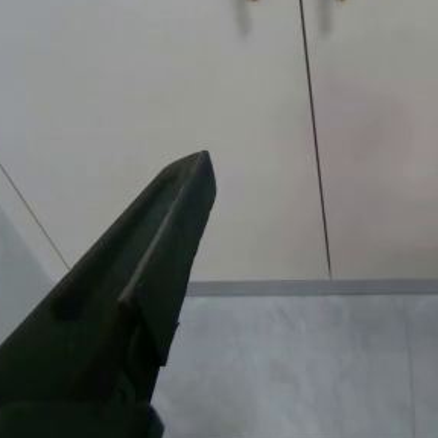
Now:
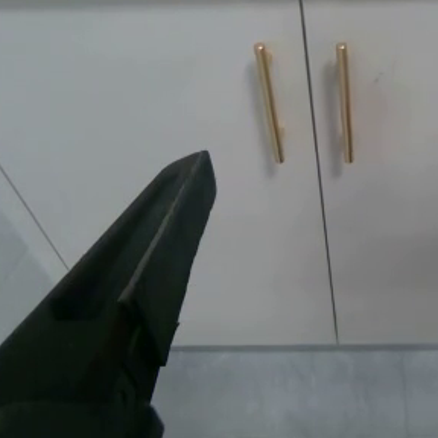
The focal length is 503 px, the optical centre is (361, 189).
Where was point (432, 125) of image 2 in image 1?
out of view
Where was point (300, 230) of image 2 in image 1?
[283, 116]
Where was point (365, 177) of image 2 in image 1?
[361, 35]
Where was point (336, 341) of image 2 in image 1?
[329, 276]
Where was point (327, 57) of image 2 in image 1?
out of view
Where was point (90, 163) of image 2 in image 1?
[18, 11]
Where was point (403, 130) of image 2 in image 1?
out of view
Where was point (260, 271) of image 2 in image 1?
[237, 176]
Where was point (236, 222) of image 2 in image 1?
[205, 103]
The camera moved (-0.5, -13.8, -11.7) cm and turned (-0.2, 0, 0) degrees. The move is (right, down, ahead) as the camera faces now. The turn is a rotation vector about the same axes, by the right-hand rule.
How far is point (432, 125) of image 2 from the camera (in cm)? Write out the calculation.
In image 1: out of view, so can't triangulate
Depth by eye ≈ 55.3 cm
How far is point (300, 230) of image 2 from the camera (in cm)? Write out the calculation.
In image 1: (283, 116)
Lens distortion: small
Without the rotation = (283, 116) rotated by (0.2, 0, 0) degrees = (283, 114)
Parallax in y = 114 - 230 = -116 px
Pixels from centre = 114 - 189 = -75 px
Depth = (focal length * move down - pixels from centre * move ahead) / parallax = (503 * (-13.8) - (-75) * (-11.7)) / (-116) = (-6941.4 - 877.5) / (-116) = -7818.9 / (-116) = 67.4 cm
